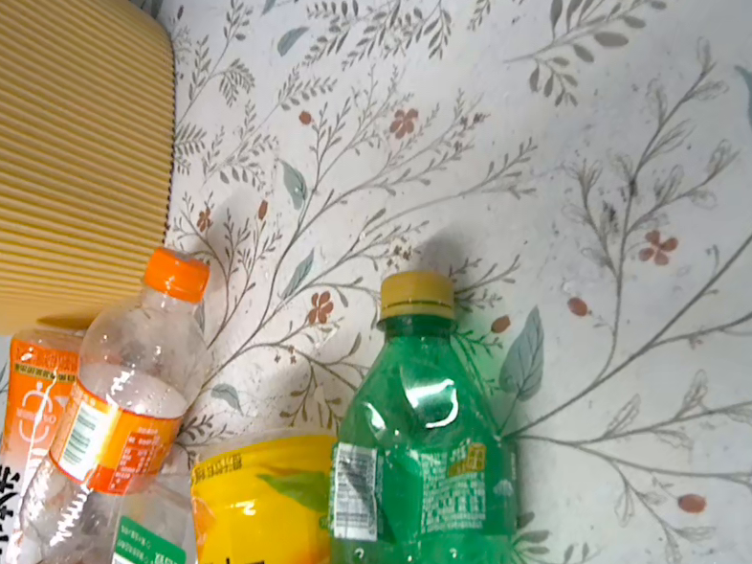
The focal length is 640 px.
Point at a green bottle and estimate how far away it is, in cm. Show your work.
Location: (427, 517)
Endpoints: (332, 526), (511, 532)
Apparent size = √((511 - 332)² + (532 - 526)²) = 179 px
Real size ≈ 6.2 cm
Depth = focal length × real size / apparent size = 640 × 6.2 / 179 = 22.2 cm
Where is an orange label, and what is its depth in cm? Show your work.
Location: (114, 445)
Endpoints: (58, 428), (162, 463)
Apparent size = √((162 - 58)² + (463 - 428)²) = 110 px
Real size ≈ 5.2 cm
Depth = focal length × real size / apparent size = 640 × 5.2 / 110 = 30.3 cm
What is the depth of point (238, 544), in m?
0.239
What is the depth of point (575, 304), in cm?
23.8
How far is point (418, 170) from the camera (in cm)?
29.0
